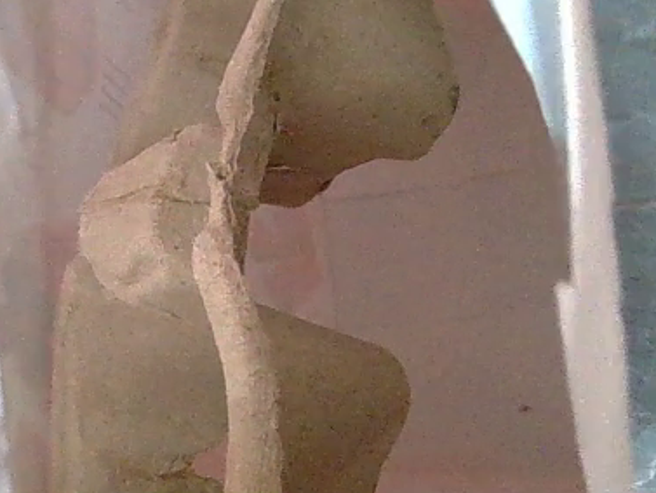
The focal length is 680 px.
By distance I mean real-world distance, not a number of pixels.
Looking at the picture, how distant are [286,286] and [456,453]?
115mm

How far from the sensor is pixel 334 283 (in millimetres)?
345

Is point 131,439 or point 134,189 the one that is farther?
point 131,439

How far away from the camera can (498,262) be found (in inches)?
12.55

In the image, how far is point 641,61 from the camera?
29.7cm

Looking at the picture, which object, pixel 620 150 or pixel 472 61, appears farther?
pixel 472 61

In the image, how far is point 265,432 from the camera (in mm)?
75

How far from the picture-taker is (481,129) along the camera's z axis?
32.1 cm

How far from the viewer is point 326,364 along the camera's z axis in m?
0.107

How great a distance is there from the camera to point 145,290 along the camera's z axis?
0.365 ft

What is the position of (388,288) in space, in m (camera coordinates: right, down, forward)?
(0.029, 0.021, 0.336)

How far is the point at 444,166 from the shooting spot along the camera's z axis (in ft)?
1.070

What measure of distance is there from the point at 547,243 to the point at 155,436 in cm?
22.1

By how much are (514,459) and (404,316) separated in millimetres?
80

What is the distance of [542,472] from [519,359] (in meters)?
0.051

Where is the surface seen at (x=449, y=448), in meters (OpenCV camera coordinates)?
(0.056, 0.095, 0.321)

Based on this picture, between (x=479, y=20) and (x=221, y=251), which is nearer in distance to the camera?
(x=221, y=251)

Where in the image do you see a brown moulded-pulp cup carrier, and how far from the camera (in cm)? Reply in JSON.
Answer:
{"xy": [258, 364], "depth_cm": 7.8}
